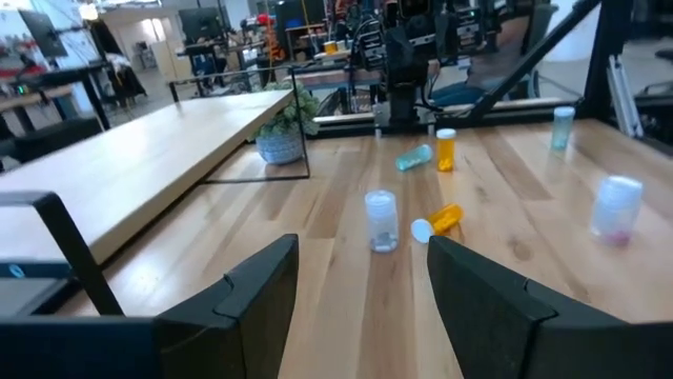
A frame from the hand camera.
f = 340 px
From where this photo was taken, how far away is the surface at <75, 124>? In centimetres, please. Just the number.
256.1
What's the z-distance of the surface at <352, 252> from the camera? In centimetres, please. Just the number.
38.0
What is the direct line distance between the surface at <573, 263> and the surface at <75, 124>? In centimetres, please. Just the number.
321.2
